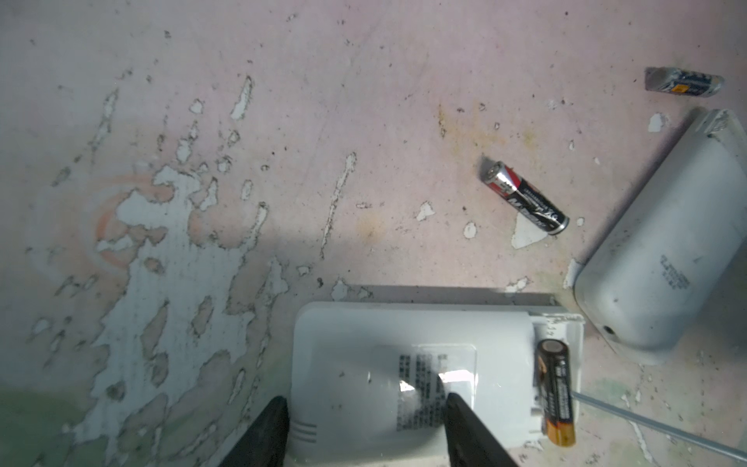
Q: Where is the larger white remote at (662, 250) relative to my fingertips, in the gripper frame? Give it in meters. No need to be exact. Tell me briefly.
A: It's 0.14 meters right, 0.04 meters up and 0.05 meters forward.
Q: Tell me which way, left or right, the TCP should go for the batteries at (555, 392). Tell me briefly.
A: The batteries at (555, 392) is positioned to the gripper's right.
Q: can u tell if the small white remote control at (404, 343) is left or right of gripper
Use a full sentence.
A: Measured against the claw, the small white remote control at (404, 343) lies right.
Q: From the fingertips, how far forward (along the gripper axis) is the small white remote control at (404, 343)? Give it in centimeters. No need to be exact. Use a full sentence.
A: The fingertips would come level with the small white remote control at (404, 343) after a forward move of 1 centimeter.
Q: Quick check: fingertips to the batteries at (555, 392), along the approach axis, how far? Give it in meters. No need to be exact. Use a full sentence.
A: Projected onto the approach axis, the distance from the fingertips to the batteries at (555, 392) comes to 0.01 meters.
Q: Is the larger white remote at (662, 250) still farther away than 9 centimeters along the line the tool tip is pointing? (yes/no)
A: No.
